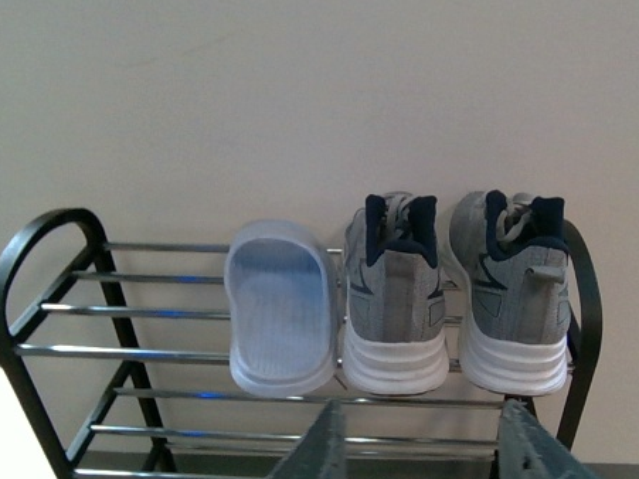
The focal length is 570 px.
Query: Is the pale blue slipper more than 13 cm in width? Return a boolean.
Result: false
Query: Tell me the distance from the viewpoint to the shoe rack.
Result: 50.2 cm
